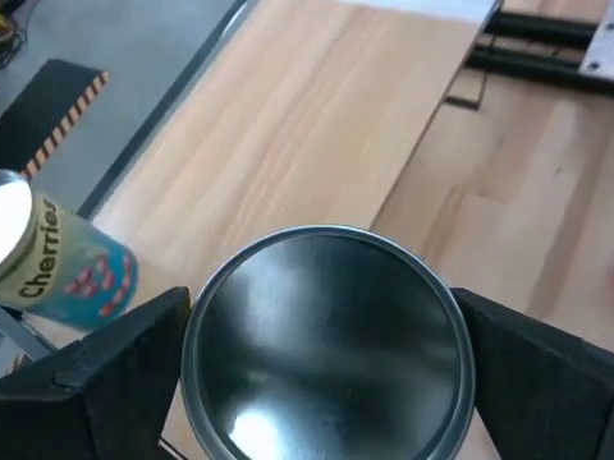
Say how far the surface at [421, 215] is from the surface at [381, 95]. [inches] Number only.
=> 6.0
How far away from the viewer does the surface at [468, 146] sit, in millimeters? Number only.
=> 440
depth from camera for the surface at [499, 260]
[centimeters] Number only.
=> 38.4
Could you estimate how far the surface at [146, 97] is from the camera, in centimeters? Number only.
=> 176.2
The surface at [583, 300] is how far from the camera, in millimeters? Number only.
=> 356
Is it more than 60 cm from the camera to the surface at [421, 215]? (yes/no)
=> no
